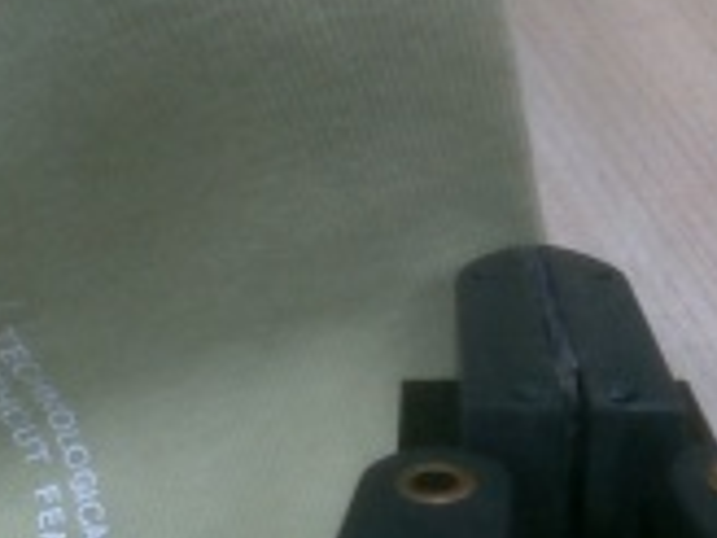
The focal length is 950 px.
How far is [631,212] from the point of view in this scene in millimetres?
125

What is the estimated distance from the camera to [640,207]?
0.412 ft

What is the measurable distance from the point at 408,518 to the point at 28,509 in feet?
0.189

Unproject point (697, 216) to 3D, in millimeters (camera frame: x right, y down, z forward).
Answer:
(45, -7, 124)

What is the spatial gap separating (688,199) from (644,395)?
64mm

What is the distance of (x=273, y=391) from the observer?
104 millimetres

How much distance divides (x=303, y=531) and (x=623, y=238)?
0.185 ft

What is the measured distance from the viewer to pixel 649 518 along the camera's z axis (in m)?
0.066

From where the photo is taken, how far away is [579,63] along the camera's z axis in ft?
0.455

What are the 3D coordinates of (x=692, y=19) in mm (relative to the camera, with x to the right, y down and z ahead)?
(51, -38, 139)

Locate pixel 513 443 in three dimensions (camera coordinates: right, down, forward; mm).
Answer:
(12, 13, 69)

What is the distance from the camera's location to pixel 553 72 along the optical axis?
0.454 feet

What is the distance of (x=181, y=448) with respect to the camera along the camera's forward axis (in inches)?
4.05

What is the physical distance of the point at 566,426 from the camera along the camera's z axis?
2.72 inches

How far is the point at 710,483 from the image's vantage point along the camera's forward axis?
0.060 meters

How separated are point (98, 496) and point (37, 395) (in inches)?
0.48
